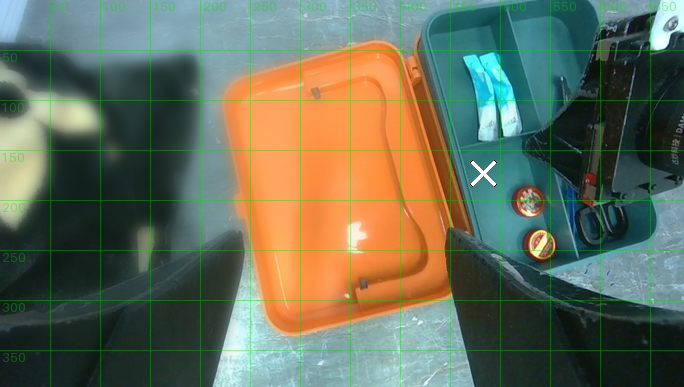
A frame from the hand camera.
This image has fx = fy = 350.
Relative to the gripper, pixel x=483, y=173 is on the right.
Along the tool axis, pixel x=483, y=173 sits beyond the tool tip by 11.3 cm.
